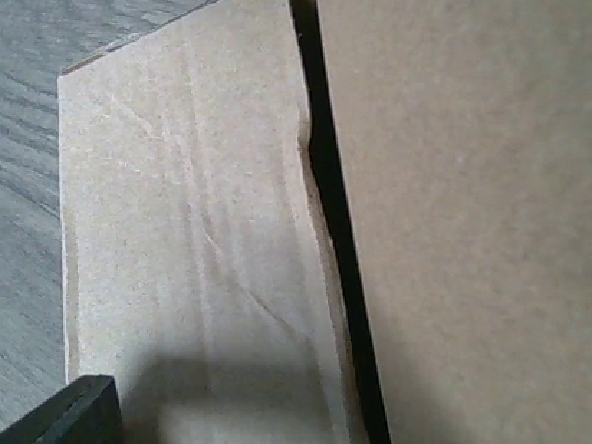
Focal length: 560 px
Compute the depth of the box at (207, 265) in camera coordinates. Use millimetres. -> 96 millimetres
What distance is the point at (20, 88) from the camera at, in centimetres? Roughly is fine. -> 29 centimetres
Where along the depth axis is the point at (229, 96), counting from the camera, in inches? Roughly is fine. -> 4 inches
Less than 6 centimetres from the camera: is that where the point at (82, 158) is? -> No
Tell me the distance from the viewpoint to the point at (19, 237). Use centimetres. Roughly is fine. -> 26 centimetres
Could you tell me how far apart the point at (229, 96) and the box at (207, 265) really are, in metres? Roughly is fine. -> 0.03 metres
